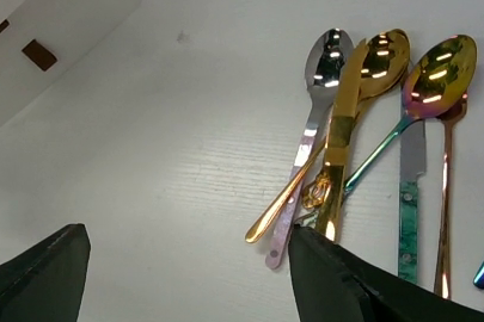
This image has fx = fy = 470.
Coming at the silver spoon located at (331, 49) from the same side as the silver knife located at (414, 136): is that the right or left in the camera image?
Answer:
Right.
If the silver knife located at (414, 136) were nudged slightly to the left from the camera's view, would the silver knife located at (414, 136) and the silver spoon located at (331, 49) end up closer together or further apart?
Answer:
Closer together.
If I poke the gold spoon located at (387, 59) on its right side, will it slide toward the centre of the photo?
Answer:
Yes.
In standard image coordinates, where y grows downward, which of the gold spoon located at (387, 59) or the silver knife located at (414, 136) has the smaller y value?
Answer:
The gold spoon.
